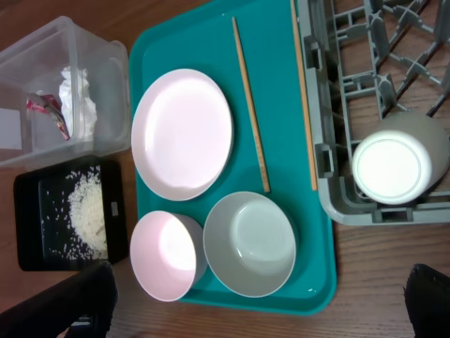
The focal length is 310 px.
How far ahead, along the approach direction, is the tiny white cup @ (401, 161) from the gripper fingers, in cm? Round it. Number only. 13
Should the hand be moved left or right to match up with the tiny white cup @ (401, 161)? right
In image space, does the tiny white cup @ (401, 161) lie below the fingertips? no
